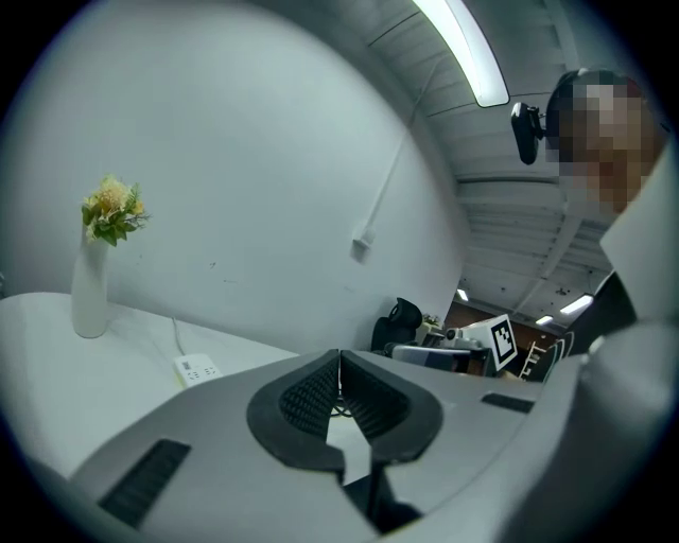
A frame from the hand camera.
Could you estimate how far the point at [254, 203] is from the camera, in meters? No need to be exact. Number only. 0.49
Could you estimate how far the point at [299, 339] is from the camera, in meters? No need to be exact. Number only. 0.70
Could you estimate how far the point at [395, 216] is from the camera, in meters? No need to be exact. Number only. 0.90
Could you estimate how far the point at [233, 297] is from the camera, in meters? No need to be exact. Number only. 0.51
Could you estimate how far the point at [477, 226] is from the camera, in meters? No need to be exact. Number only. 1.89
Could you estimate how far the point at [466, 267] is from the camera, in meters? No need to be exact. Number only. 3.19
